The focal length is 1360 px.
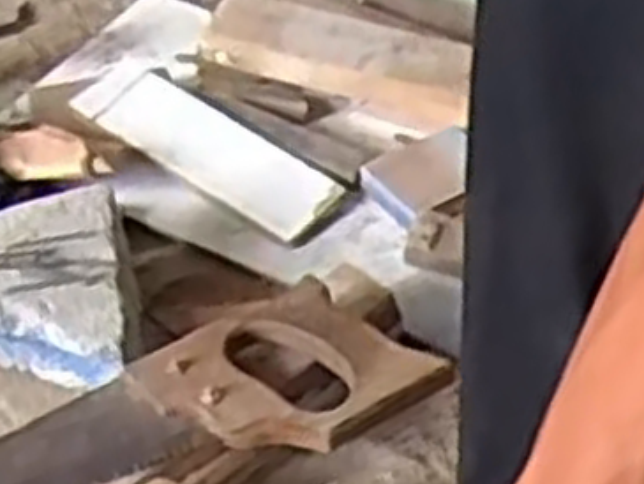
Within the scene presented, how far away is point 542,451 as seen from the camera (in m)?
0.357

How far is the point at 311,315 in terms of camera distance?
70.3 cm

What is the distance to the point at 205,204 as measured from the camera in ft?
2.746

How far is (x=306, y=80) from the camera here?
896 mm

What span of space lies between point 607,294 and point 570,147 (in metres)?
0.084

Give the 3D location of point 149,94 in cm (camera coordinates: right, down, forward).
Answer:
(-11.2, -9.5, 89.0)

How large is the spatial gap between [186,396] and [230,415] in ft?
0.081

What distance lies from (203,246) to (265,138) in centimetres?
8.5

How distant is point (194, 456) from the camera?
0.669 m

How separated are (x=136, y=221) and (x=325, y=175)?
0.399ft

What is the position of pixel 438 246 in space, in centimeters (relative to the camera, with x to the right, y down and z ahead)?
(6.9, 0.3, 81.1)

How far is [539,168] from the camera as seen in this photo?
1.425 ft

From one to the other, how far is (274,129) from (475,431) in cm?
42.9

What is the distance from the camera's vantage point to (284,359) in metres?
0.710

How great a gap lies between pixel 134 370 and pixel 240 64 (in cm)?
29.1

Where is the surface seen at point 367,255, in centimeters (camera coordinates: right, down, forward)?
(2.8, 0.8, 83.0)

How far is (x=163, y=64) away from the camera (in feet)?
3.072

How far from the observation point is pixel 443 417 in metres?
0.736
